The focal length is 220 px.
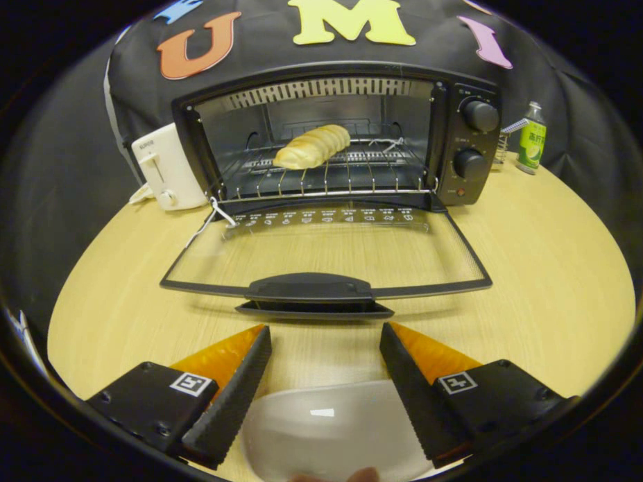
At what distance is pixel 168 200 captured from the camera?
28.4 cm

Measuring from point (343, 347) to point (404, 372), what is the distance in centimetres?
6.5

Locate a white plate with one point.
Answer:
[331,428]

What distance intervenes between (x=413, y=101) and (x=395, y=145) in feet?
0.344

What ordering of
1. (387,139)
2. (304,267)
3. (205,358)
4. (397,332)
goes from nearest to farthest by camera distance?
(205,358) → (397,332) → (304,267) → (387,139)

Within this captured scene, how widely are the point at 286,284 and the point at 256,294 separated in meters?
0.021

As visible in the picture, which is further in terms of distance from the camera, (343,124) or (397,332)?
(343,124)

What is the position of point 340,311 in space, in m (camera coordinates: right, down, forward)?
(0.012, 0.053, 0.138)

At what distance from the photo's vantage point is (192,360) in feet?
0.277

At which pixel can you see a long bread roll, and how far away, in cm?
(311, 145), 21.7 cm

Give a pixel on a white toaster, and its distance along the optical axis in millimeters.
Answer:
[168,168], 244 millimeters

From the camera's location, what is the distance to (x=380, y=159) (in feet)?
0.923

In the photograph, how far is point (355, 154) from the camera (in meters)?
0.301

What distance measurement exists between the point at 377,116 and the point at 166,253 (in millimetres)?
435

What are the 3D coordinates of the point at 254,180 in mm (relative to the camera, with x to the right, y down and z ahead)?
(-90, -92, 279)

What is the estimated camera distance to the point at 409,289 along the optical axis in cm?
12.5

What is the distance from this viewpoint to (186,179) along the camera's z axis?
10.39 inches

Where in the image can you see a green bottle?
(531, 139)

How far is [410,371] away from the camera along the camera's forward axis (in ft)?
0.267

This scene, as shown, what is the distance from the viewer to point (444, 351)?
0.303ft

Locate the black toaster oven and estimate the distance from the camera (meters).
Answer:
[465, 136], 0.156 meters

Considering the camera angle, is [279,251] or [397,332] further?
[279,251]
